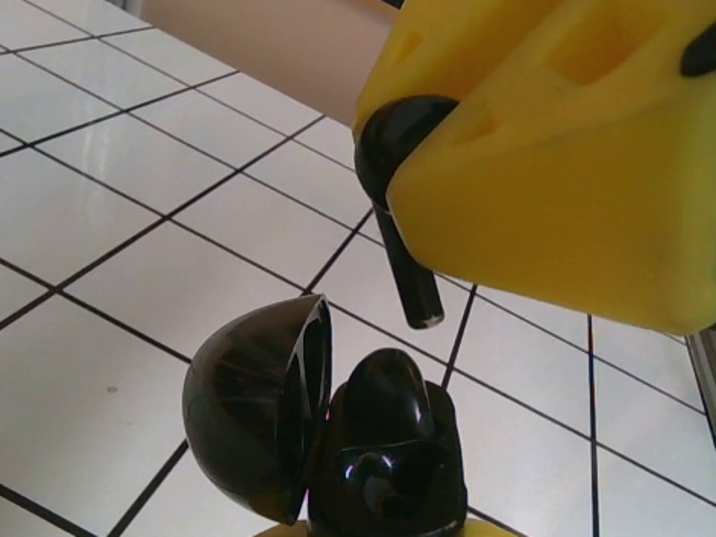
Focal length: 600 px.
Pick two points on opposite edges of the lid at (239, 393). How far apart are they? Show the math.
Physical size ~ 2.1 cm
Edges: (185, 379), (324, 415)
Size in pixels = sqrt((324 - 185)**2 + (415 - 379)**2) = 144 px
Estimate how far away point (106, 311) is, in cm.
29.8
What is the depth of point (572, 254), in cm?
6.7
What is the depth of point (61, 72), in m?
0.47
